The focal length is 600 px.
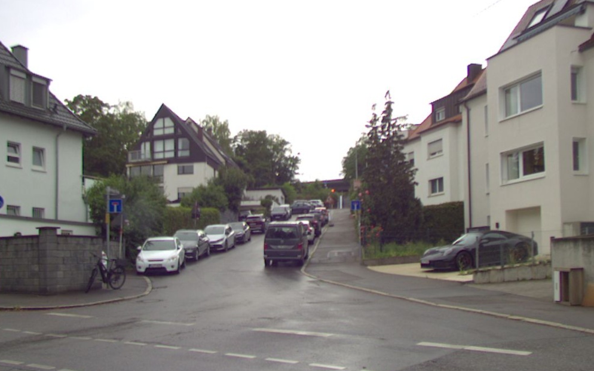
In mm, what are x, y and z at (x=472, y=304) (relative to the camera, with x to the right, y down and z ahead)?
(3916, 2619, 13574)

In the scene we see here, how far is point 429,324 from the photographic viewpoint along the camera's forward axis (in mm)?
10566

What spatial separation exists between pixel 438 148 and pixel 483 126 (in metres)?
13.6

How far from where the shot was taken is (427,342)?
8.53m

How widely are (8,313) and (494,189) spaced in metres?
22.9

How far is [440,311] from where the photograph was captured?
489 inches

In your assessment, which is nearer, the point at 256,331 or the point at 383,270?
the point at 256,331

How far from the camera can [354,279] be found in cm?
2174

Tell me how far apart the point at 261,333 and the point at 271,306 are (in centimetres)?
433

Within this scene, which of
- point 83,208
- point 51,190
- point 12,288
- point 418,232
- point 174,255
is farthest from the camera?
point 418,232

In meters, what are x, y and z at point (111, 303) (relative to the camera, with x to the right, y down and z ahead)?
(-5.03, 3.08, 15.59)

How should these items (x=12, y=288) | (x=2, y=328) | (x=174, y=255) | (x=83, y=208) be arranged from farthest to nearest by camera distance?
(x=83, y=208) > (x=174, y=255) > (x=12, y=288) > (x=2, y=328)

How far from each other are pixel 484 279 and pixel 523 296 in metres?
2.66

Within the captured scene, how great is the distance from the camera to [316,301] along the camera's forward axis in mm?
15290

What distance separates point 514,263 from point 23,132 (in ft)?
71.8

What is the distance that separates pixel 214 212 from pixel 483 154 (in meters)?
20.8

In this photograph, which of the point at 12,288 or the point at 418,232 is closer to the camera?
the point at 12,288

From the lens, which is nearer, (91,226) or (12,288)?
(12,288)

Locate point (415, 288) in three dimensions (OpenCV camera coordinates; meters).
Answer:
(3.49, 2.99, 17.90)

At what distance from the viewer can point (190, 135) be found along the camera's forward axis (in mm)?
74554

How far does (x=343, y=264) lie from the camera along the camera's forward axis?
28.2 meters

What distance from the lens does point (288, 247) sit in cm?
2716

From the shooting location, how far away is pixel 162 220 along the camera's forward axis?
94.5 ft
